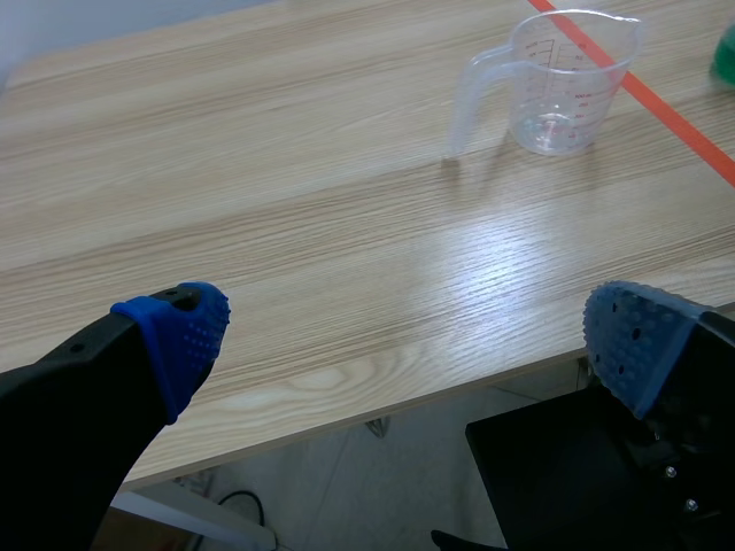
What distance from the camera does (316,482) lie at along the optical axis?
3.128ft

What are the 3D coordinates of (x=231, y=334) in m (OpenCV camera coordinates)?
(-0.097, 0.035, 0.313)

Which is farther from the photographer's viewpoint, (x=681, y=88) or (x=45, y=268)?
(x=681, y=88)

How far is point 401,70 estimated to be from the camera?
48.6cm

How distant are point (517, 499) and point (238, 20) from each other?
66.8cm

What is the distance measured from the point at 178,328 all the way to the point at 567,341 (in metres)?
0.26

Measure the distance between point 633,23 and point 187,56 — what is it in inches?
18.91

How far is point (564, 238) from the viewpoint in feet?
1.09

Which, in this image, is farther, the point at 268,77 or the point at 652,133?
the point at 268,77

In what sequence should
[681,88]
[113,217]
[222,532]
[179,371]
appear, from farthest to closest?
[222,532] → [681,88] → [113,217] → [179,371]

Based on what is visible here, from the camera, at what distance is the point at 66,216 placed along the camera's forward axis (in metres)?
0.40

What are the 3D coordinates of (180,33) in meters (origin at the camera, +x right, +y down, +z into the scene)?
(-0.250, -0.330, 0.587)

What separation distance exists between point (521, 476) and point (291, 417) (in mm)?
295

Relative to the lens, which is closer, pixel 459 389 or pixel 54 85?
pixel 459 389

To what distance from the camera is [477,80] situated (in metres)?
0.34

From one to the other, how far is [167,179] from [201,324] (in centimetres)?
36.9

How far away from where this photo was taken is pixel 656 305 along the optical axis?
0.283ft

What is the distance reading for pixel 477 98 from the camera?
0.35m

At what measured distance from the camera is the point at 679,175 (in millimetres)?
359

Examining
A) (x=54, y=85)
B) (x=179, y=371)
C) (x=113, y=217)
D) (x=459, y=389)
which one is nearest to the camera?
(x=179, y=371)

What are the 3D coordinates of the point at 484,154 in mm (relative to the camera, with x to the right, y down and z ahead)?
(99, -114, 395)

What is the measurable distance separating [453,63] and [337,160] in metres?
0.19

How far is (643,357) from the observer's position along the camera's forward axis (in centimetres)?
9.0
